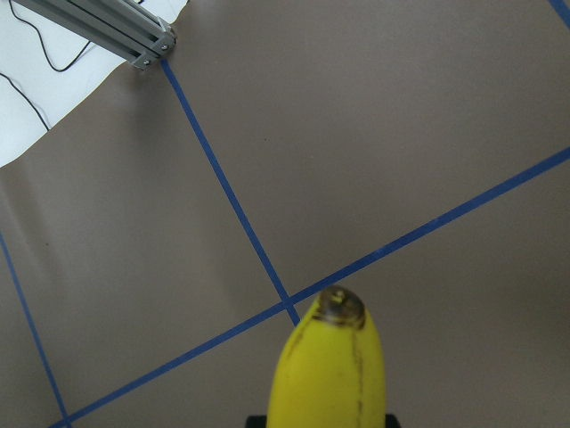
Operator: Estimate the extra distance from the camera to the spot at pixel [66, 53] compared with the spot at pixel [247, 263]. Use centimetres.
Robot: Roughly 26.2 cm
Operator: What distance separates the spot at pixel [331, 126] from the camera in centimetres?
Robot: Roughly 47.2 cm
Operator: Using depth, how far is the spot at pixel [209, 243] from the spot at pixel [331, 126] in centimetres?
Robot: Roughly 21.1 cm
Operator: Is the camera closer to the spot at pixel [209, 243] than to the spot at pixel [502, 294]? Yes or no?
Robot: No
Operator: In this picture, how far from the camera is the spot at pixel [567, 282] in centimetres?
Robot: Roughly 38.5 cm
Operator: Guess how far the spot at pixel [533, 97] is from the lens. Use centimetres.
Robot: Roughly 39.9 cm
